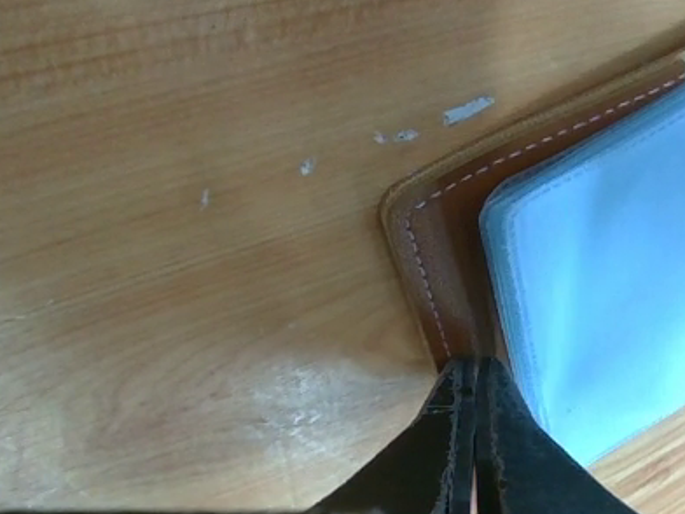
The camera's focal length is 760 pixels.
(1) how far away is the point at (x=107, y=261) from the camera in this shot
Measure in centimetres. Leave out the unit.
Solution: 10.6
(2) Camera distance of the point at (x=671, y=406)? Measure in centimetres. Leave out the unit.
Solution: 17.6
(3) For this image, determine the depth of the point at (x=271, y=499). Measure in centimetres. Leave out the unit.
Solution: 14.8
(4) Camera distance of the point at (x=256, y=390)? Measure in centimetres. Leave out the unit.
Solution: 13.0
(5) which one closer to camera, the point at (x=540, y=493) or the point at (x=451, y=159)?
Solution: point at (x=540, y=493)
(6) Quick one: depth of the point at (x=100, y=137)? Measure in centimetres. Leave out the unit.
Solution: 9.6
